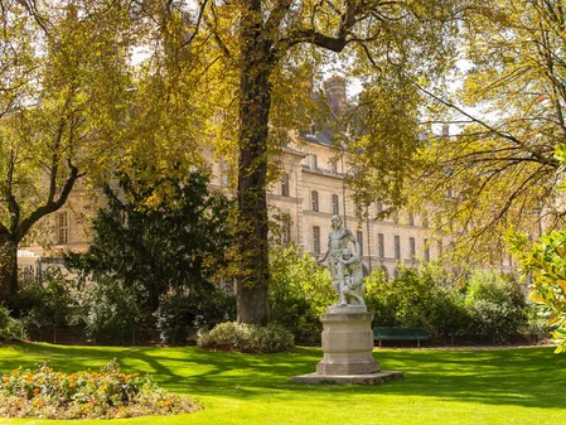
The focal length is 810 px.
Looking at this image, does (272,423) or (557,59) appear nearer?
(272,423)

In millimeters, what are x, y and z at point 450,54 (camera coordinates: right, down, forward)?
(4423, -4157, 21262)

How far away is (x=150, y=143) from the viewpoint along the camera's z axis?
63.6ft

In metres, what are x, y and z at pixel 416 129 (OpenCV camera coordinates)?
(3.76, -2.34, 22.70)

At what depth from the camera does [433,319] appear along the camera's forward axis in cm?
2873

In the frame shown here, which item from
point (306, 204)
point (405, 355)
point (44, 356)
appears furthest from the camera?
point (306, 204)

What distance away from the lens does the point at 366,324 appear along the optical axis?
634 inches

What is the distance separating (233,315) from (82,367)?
26.3 feet

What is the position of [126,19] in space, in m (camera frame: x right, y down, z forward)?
(-3.57, -4.40, 18.39)

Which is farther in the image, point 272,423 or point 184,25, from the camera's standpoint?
point 184,25

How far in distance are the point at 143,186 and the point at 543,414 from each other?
615 inches

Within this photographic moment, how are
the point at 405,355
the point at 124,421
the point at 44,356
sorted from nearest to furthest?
the point at 124,421 → the point at 44,356 → the point at 405,355

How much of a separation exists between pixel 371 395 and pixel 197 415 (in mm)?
4056

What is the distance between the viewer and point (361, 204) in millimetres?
24108

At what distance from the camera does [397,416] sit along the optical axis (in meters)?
10.3

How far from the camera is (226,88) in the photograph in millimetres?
23829

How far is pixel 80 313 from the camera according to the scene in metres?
25.9

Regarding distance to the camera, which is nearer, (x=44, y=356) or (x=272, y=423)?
(x=272, y=423)

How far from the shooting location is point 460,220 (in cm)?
2573

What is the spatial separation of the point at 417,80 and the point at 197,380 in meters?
10.4

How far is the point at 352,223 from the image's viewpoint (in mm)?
69183

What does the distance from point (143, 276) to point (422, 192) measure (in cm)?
969

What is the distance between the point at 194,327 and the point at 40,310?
5080mm
